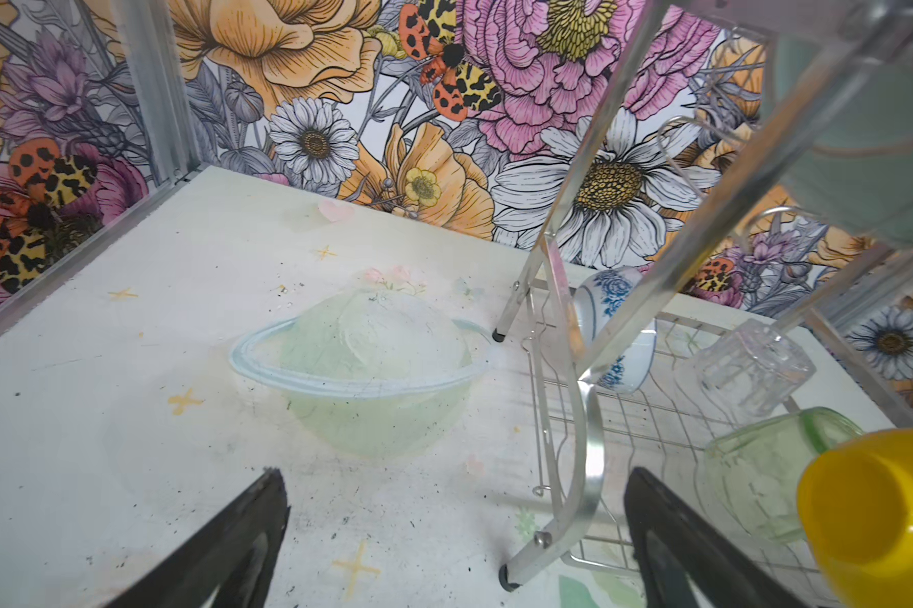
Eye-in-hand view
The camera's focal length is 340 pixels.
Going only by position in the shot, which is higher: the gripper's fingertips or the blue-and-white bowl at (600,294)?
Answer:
The blue-and-white bowl at (600,294)
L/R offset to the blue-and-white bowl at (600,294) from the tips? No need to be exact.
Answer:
Right by 0.13 m
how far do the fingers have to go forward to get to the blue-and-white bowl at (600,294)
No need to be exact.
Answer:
0.22 m
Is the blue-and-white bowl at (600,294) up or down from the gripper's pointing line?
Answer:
Down
